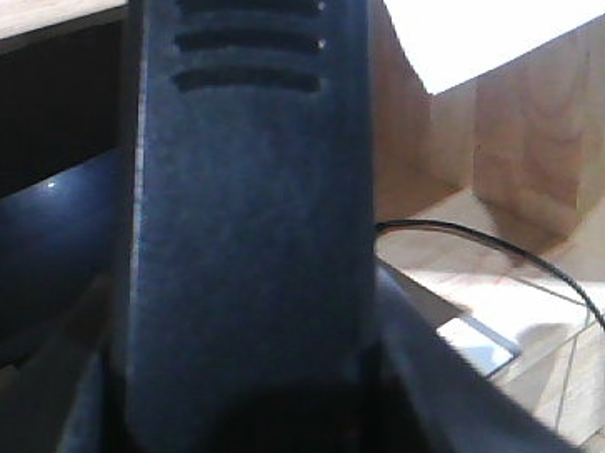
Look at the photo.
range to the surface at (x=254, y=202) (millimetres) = 98
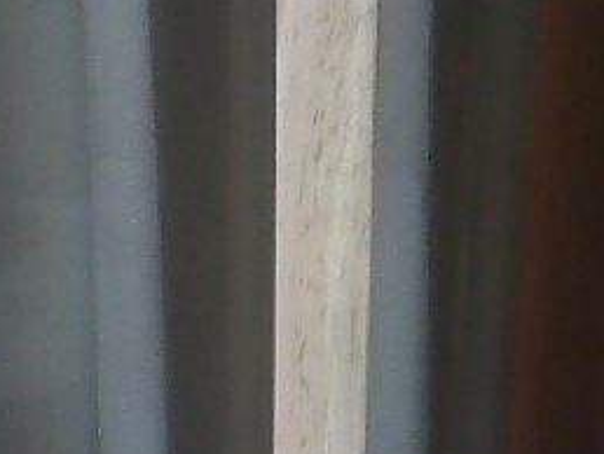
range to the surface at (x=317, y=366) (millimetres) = 217
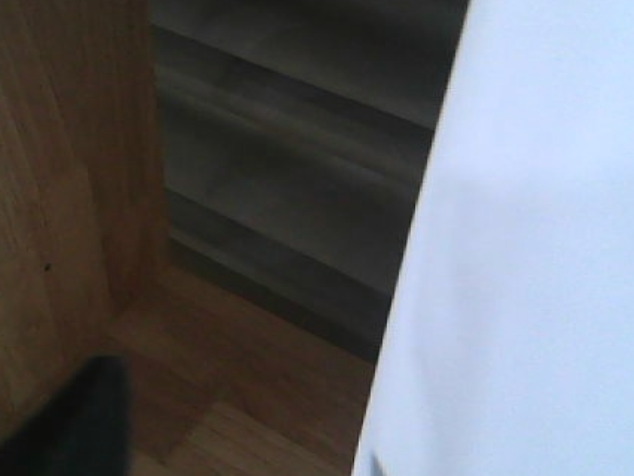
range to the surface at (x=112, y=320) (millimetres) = 680
